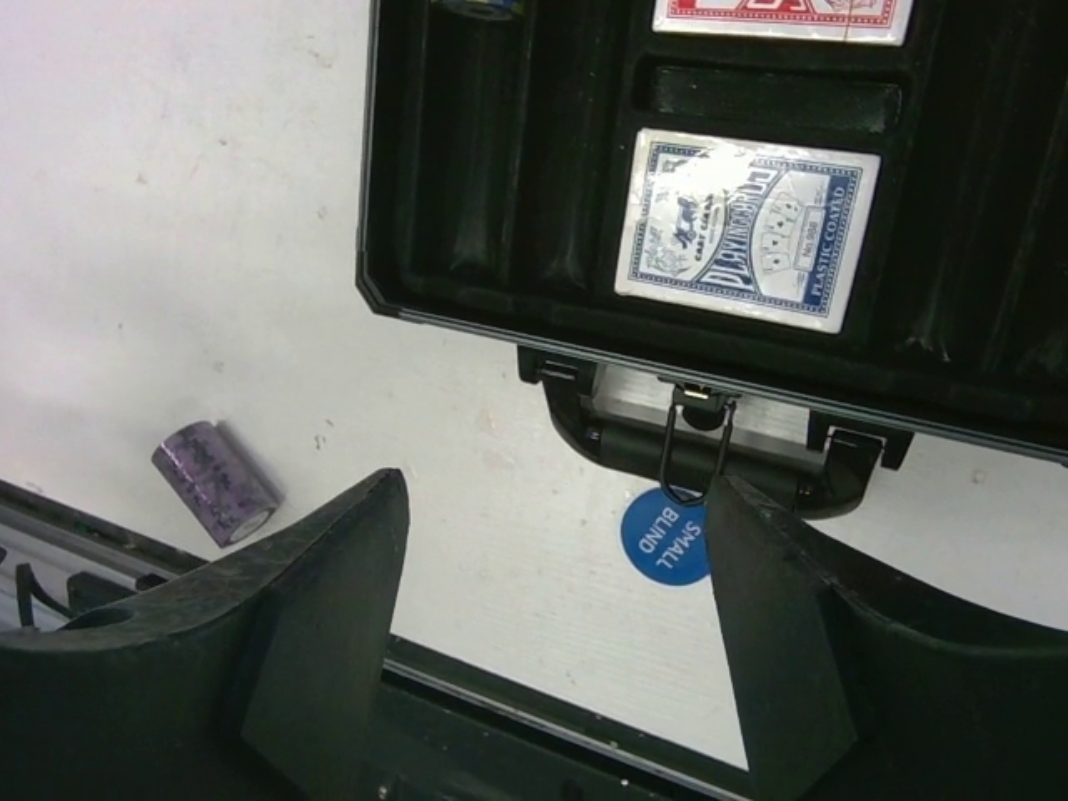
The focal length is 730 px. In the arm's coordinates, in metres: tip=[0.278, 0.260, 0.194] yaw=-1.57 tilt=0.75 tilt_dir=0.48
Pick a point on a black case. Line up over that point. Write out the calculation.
Black case: at (1062, 304)
Going straight down, the gripper lands at: (702, 372)
Offset right in the image ≈ 0.118 m
Offset up in the image ≈ 0.028 m
Image right, in the arm's axes = (cos(yaw), sin(yaw)) = (cos(-1.57), sin(-1.57)) = (0.001, -1.000)
Image up, in the arm's axes = (-sin(yaw), cos(yaw)) = (1.000, 0.001)
Move = offset right · image right + offset up · image up = 0.118 · (0.001, -1.000) + 0.028 · (1.000, 0.001) = (0.028, -0.118) m
New position = tip + move = (0.278, 0.260) + (0.028, -0.118) = (0.306, 0.142) m
Length of the move = √(0.028² + (-0.118)²) = 0.121 m
Lined up to begin with (within 0.02 m)? 0.121 ≥ 0.02, so no
